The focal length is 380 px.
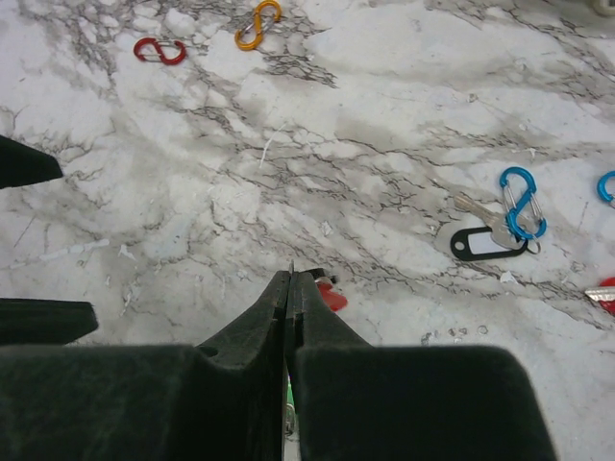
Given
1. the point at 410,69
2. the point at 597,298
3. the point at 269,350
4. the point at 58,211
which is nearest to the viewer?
the point at 269,350

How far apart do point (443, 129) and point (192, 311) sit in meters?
0.225

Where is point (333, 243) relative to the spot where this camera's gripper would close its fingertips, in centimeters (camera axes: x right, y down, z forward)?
(2.4, -1.0, 11.8)

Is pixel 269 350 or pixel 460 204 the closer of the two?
pixel 269 350

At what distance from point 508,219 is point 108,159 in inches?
12.38

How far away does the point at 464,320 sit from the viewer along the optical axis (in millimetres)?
240

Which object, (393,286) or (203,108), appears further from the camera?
(203,108)

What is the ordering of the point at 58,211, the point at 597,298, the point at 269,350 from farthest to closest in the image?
the point at 58,211 > the point at 597,298 > the point at 269,350

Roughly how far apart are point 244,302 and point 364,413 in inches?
9.62

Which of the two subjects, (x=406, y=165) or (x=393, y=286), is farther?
(x=406, y=165)

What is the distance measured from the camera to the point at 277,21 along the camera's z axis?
325 millimetres

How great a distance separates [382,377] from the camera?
0.032m

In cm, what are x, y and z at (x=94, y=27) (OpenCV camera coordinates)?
(-20.8, -19.9, 36.2)

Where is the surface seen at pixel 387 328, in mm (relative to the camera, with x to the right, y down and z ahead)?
(51, 63, 246)

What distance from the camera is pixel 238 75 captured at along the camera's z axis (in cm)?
31.9

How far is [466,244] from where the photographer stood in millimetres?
249

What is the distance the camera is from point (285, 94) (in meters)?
0.306

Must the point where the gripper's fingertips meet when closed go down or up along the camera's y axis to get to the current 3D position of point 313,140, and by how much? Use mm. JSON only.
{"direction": "up", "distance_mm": 89}

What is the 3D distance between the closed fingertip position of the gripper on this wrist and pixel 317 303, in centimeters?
4.5

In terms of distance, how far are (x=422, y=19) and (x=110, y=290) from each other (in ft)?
1.069

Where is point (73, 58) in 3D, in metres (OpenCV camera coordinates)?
(-0.225, -0.166, 0.356)

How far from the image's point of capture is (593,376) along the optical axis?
0.220m

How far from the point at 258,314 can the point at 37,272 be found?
29.1 cm

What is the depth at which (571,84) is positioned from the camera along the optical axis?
0.268 metres

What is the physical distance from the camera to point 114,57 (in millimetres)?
348

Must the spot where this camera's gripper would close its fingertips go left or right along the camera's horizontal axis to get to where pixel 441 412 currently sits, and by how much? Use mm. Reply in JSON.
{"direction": "right", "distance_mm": 18}

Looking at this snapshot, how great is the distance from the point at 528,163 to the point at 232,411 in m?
0.275
